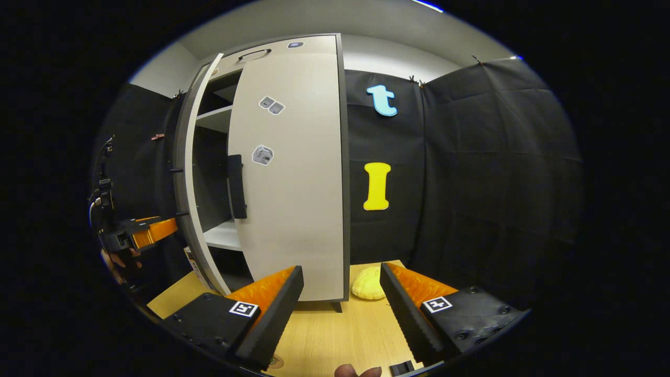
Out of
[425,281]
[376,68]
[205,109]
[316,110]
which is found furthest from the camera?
[376,68]

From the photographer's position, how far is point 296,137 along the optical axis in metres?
0.305

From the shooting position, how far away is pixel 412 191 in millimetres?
1103

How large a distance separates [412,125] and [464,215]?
76.9cm

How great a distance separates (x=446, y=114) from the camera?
821mm

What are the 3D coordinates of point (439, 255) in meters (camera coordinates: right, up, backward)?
(0.712, -0.488, -0.923)

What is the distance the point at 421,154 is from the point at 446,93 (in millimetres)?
561

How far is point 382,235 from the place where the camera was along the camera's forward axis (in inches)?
44.40

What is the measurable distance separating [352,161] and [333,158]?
2.252ft

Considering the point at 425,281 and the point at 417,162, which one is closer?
the point at 425,281

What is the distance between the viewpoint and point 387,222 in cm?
111.5

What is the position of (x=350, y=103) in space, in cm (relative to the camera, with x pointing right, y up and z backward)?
(9.8, 65.6, -94.5)

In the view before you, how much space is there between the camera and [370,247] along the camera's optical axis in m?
1.127

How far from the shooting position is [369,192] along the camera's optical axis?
105.8 cm

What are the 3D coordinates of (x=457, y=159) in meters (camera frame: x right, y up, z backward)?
(0.727, 0.222, -0.794)

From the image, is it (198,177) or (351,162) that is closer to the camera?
(198,177)

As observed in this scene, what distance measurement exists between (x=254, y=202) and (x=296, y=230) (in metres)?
0.108

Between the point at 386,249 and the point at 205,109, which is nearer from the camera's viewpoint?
the point at 205,109

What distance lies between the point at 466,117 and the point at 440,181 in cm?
51.6

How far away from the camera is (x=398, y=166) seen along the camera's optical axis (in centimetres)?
106.0

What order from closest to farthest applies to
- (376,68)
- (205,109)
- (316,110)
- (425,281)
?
1. (425,281)
2. (316,110)
3. (205,109)
4. (376,68)

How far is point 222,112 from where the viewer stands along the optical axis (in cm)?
37.0

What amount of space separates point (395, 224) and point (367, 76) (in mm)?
1259
